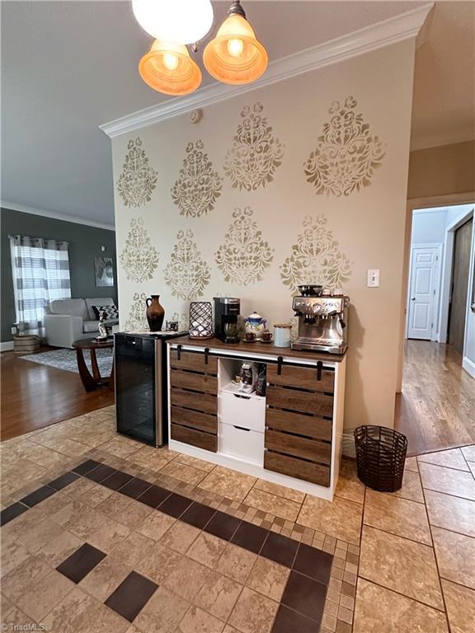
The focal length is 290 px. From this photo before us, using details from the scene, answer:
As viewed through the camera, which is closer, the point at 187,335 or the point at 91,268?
the point at 187,335

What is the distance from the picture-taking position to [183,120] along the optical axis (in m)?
2.54

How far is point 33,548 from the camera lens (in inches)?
54.6

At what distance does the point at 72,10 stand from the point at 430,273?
6.88 metres

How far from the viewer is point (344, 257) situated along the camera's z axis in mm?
2014

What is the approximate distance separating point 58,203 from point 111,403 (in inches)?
173

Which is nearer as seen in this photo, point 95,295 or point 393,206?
point 393,206

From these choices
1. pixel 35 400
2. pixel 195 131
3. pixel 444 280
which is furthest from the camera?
pixel 444 280

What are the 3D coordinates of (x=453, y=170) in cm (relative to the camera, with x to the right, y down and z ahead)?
(210, -142, 286)

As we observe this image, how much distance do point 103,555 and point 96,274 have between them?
6731mm

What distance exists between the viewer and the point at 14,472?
6.36 ft

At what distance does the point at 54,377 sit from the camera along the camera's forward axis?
3975 mm

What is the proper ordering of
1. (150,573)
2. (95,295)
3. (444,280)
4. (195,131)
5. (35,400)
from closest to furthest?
(150,573)
(195,131)
(35,400)
(444,280)
(95,295)

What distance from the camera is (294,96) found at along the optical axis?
6.88ft

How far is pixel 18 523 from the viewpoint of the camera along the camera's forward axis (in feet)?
5.01

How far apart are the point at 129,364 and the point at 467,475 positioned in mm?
2509

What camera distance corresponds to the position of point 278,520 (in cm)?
156

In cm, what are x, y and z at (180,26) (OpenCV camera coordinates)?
(-20, -99, 100)

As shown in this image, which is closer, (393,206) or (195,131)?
(393,206)

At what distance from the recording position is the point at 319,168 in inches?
80.6

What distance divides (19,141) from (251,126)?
2698 millimetres

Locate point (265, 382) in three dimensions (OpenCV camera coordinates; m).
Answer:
(0.18, 0.41, 1.84)

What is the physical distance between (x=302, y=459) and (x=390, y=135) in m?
2.06
